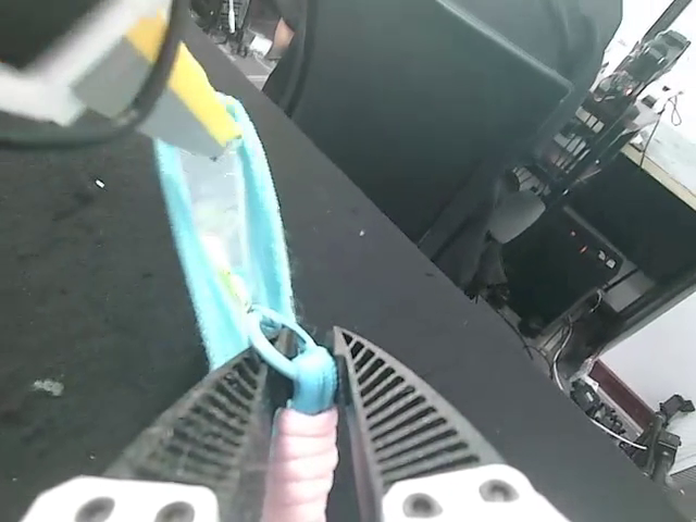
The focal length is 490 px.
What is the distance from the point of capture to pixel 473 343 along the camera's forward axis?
447 millimetres

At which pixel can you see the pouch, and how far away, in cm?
[235,233], 14.3 cm

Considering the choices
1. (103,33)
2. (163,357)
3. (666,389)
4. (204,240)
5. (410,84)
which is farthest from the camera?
(666,389)

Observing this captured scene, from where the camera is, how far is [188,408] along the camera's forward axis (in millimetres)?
95

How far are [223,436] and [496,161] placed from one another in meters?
0.622

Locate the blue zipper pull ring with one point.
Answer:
(286, 355)

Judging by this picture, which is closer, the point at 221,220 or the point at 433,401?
the point at 433,401

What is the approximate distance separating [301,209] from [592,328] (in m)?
1.459

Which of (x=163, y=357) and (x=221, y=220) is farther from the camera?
(x=163, y=357)

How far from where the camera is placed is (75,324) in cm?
31.7

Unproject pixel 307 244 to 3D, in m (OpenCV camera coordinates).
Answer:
(-0.032, -0.012, 0.448)

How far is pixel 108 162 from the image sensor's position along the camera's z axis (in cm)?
41.8

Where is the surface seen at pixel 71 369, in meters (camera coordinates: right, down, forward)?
(-0.163, 0.067, 0.298)

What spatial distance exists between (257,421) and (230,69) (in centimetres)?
57.1

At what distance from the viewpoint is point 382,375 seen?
4.28 inches

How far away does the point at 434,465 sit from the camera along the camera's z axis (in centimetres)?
8.5

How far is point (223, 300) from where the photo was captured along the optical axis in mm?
138

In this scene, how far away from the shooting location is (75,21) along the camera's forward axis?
0.299 feet

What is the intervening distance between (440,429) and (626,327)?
1681mm
